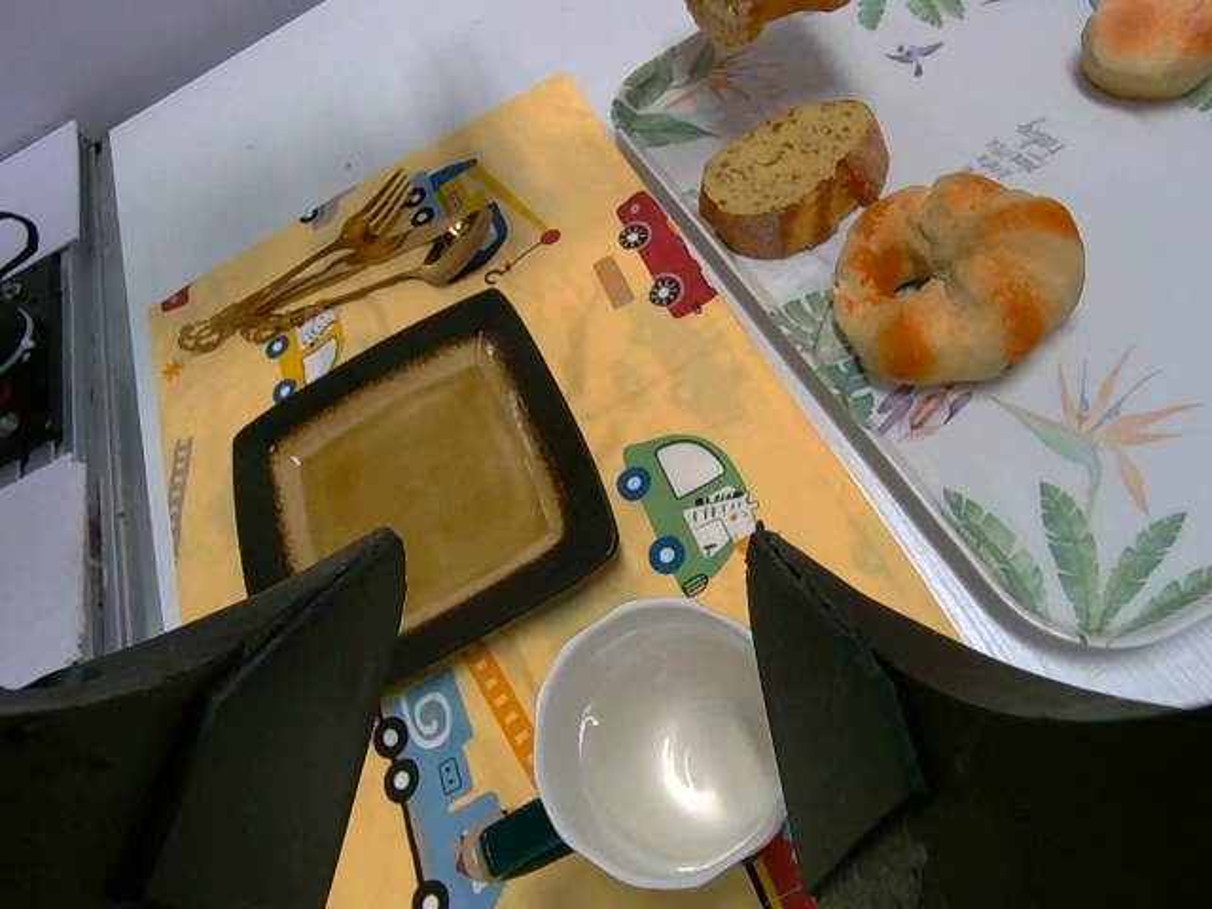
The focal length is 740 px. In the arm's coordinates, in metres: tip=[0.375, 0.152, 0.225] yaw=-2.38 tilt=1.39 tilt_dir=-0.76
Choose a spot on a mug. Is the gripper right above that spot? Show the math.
Mug: at (654, 748)
Spot straight below the gripper: (673, 672)
Offset right in the image ≈ -0.009 m
Offset up in the image ≈ -0.022 m
Image right, in the arm's axes = (cos(yaw), sin(yaw)) = (cos(-2.38), sin(-2.38)) = (-0.724, -0.690)
Image up, in the arm's axes = (-sin(yaw), cos(yaw)) = (0.690, -0.724)
Move = offset right * image right + offset up * image up = -0.009 * (-0.724, -0.690) + (-0.022) * (0.690, -0.724) = (-0.009, 0.022) m
Target = tip + move = (0.375, 0.152) + (-0.009, 0.022) = (0.366, 0.174) m
Length of the move = sqrt((-0.009)^2 + 0.022^2) = 0.024 m
Lined up (within 0.02 m)? 0.024 >= 0.02, so no
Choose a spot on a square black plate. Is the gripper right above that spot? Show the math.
Square black plate: at (485, 317)
Spot straight below the gripper: (673, 672)
Offset right in the image ≈ -0.117 m
Offset up in the image ≈ 0.226 m
Image right, in the arm's axes = (cos(yaw), sin(yaw)) = (cos(-2.38), sin(-2.38)) = (-0.724, -0.690)
Image up, in the arm's axes = (-sin(yaw), cos(yaw)) = (0.690, -0.724)
Move = offset right * image right + offset up * image up = -0.117 * (-0.724, -0.690) + 0.226 * (0.690, -0.724) = (0.241, -0.083) m
Target = tip + move = (0.375, 0.152) + (0.241, -0.083) = (0.616, 0.069) m
Length of the move = sqrt(0.241^2 + (-0.083)^2) = 0.255 m
Lined up (within 0.02 m)? 0.255 >= 0.02, so no
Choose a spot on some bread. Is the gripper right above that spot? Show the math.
Bread: at (995, 250)
Spot straight below the gripper: (673, 672)
Offset right in the image ≈ 0.145 m
Offset up in the image ≈ 0.185 m
Image right, in the arm's axes = (cos(yaw), sin(yaw)) = (cos(-2.38), sin(-2.38)) = (-0.724, -0.690)
Image up, in the arm's axes = (-sin(yaw), cos(yaw)) = (0.690, -0.724)
Move = offset right * image right + offset up * image up = 0.145 * (-0.724, -0.690) + 0.185 * (0.690, -0.724) = (0.023, -0.234) m
Target = tip + move = (0.375, 0.152) + (0.023, -0.234) = (0.398, -0.082) m
Length of the move = sqrt(0.023^2 + (-0.234)^2) = 0.235 m
Lined up (within 0.02 m)? 0.235 >= 0.02, so no
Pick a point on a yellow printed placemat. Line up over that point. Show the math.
Yellow printed placemat: at (582, 245)
Spot straight below the gripper: (673, 672)
Offset right in the image ≈ -0.063 m
Offset up in the image ≈ 0.287 m
Image right, in the arm's axes = (cos(yaw), sin(yaw)) = (cos(-2.38), sin(-2.38)) = (-0.724, -0.690)
Image up, in the arm's axes = (-sin(yaw), cos(yaw)) = (0.690, -0.724)
Move = offset right * image right + offset up * image up = -0.063 * (-0.724, -0.690) + 0.287 * (0.690, -0.724) = (0.244, -0.164) m
Target = tip + move = (0.375, 0.152) + (0.244, -0.164) = (0.619, -0.012) m
Length of the move = sqrt(0.244^2 + (-0.164)^2) = 0.294 m
Lined up before the move (within 0.02 m)? 0.294 >= 0.02, so no
